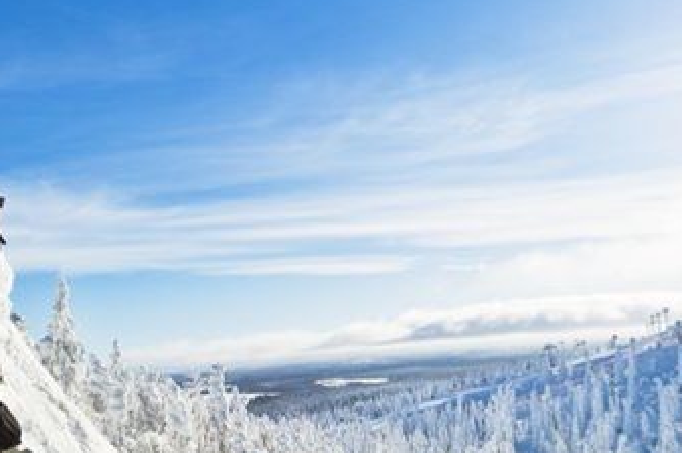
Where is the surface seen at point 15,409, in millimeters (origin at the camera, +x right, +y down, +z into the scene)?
(-2890, 1624, 7219)

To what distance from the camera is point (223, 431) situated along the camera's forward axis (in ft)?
210

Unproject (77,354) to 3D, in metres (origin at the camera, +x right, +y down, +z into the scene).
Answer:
(-15.19, 7.42, 47.33)

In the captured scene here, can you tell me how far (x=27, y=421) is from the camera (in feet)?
23.9

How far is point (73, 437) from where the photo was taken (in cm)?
835

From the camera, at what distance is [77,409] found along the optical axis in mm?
9346

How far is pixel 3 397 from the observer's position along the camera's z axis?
7190mm

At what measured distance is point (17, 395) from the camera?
293 inches

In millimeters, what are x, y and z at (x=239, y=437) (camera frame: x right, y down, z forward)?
(-8115, 16789, 66053)

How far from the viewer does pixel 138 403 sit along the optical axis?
55.7m

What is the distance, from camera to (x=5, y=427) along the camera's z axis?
18.4 feet

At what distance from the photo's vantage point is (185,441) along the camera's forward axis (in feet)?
181
